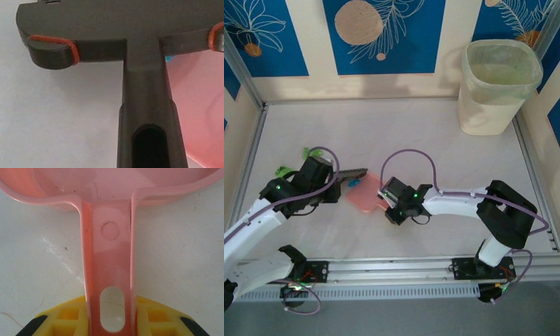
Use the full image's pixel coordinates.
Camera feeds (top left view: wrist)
Measured from the camera, the spot at <185, 109> sits behind the dark brush at <142, 13> by 3in.
Of the spot at <129, 31> and the spot at <5, 127>, the one in front from the camera's view is the spot at <129, 31>.
The spot at <163, 17> sits 7in from the camera.
Seen from the camera, the spot at <177, 2> lies at a depth of 7in.
The spot at <103, 21> is at a depth of 7in.
The distance between the lens and the spot at <118, 17> is 7in.
A straight line from the spot at <163, 17> to the spot at <185, 109> would be 4in long.
